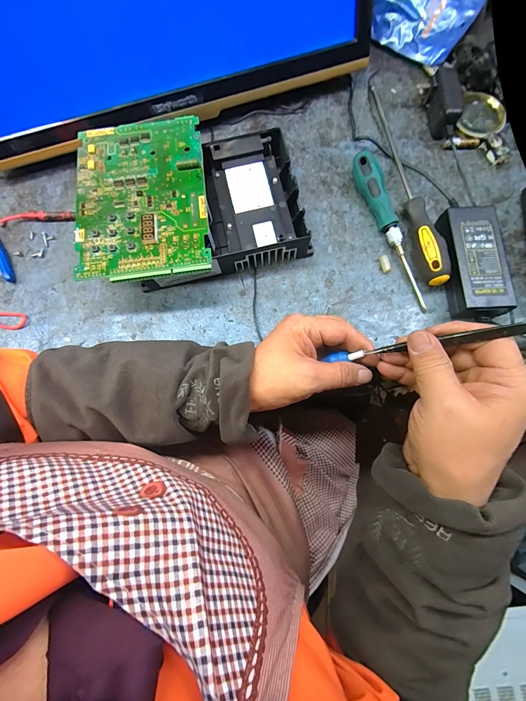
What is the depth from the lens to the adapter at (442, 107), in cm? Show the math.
Edges: (453, 67), (436, 140)
Physical span across the view: about 9.6 cm
Span in pixels = sqrt((453 - 436)^2 + (140 - 67)^2) = 75 px
Focal length: about 300 px
Distance = focal length * physical span / span in pixels = 300 * 9.6 / 75 = 38.4 cm
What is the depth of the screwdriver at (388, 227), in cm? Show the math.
Edges: (366, 150), (423, 311)
Physical span across the view: about 20.2 cm
Span in pixels = sqrt((423 - 366)^2 + (311 - 150)^2) = 171 px
Distance = focal length * physical span / span in pixels = 300 * 20.2 / 171 = 35.4 cm
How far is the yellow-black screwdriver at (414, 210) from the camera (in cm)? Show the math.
Edges: (374, 87), (431, 287)
Physical span across the view: about 25.7 cm
Span in pixels = sqrt((431 - 374)^2 + (287 - 87)^2) = 208 px
Distance = focal length * physical span / span in pixels = 300 * 25.7 / 208 = 37.1 cm
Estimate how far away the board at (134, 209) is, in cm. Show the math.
Edges: (143, 122), (143, 279)
Physical span across the view: about 17.0 cm
Span in pixels = 279 - 122 = 157 px
Distance = focal length * physical span / span in pixels = 300 * 17.0 / 157 = 32.5 cm
